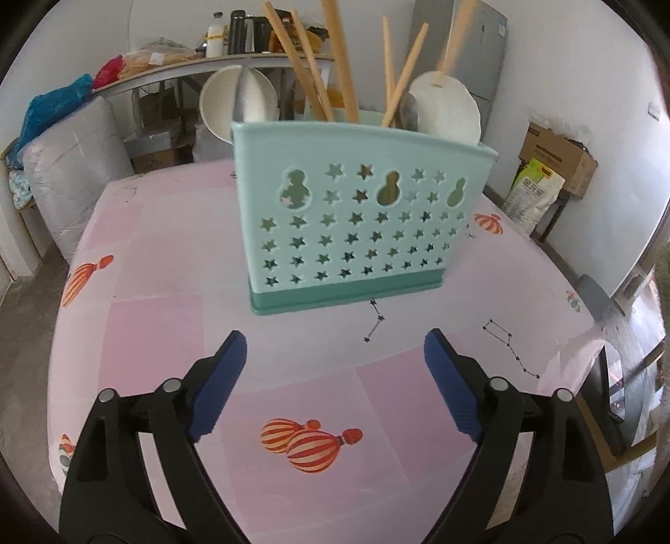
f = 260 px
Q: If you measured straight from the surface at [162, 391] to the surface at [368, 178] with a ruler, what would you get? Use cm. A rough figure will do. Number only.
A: 16
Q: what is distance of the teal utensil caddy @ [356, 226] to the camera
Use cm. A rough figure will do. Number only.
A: 18
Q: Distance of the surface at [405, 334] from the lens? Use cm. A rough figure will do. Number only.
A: 22
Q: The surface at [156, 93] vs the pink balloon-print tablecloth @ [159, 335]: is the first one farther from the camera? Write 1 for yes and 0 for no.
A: 1
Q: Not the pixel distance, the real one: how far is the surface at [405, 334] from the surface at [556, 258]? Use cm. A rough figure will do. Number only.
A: 177
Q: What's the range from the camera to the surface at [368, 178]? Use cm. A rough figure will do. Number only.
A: 16
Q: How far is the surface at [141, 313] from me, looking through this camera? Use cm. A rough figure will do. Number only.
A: 19
